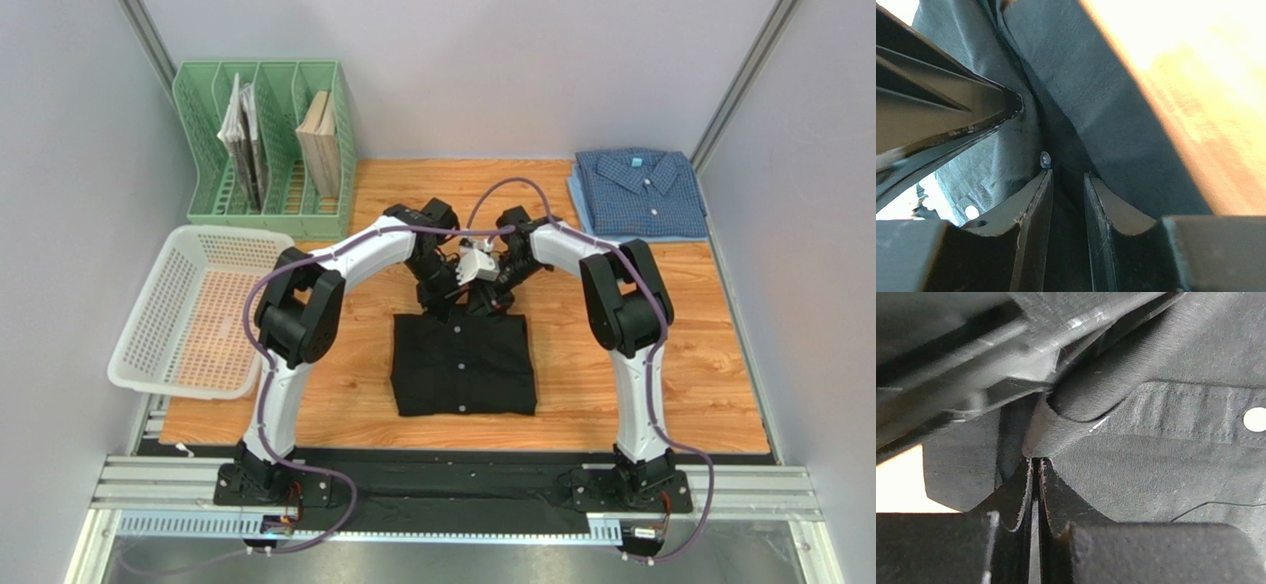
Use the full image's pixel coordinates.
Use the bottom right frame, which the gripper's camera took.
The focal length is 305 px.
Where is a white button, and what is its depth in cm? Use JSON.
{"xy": [1258, 419], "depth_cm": 16.9}
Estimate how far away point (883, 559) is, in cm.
3.0
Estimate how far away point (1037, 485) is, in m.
0.106
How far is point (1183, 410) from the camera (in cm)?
16.4
